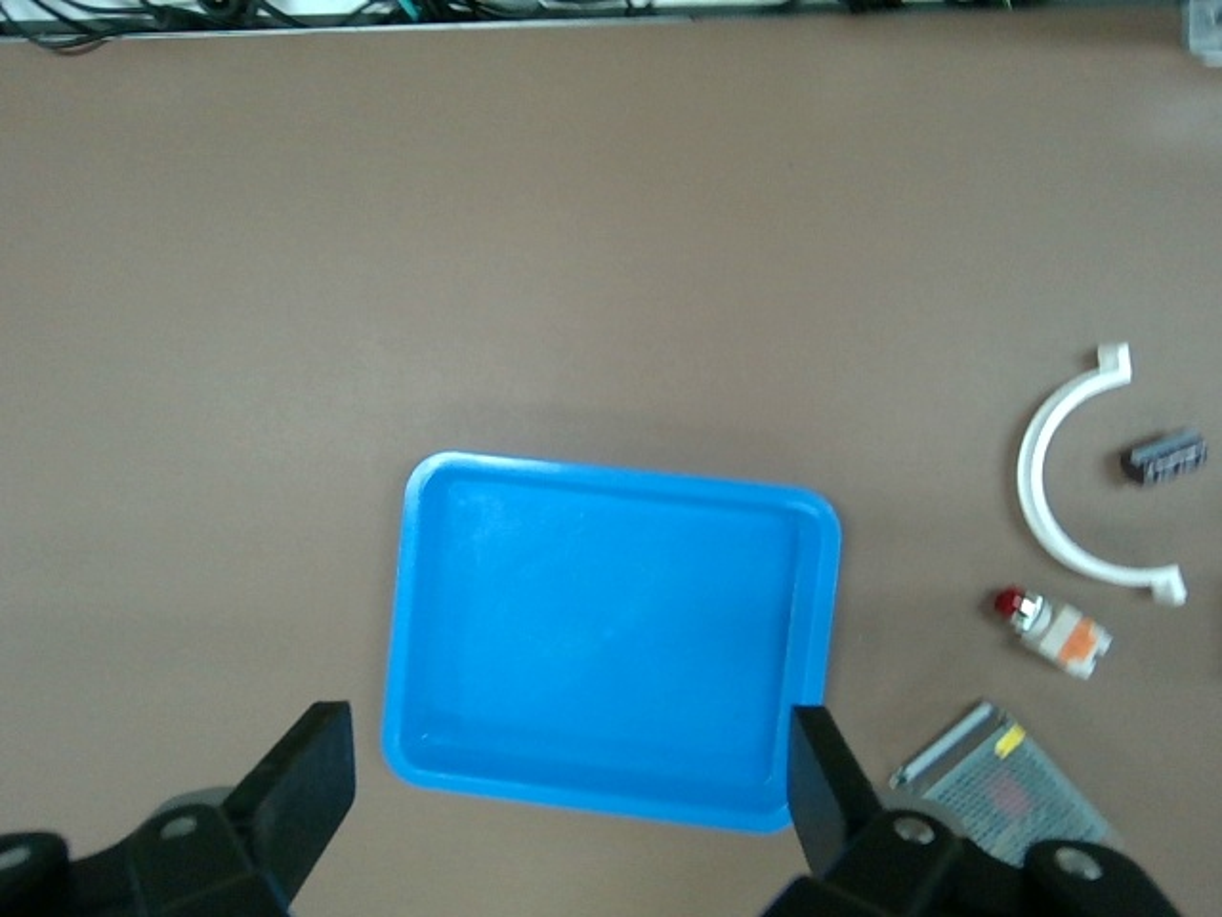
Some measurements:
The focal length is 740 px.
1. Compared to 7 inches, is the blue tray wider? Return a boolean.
true
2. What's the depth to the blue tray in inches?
About 23.3 inches.
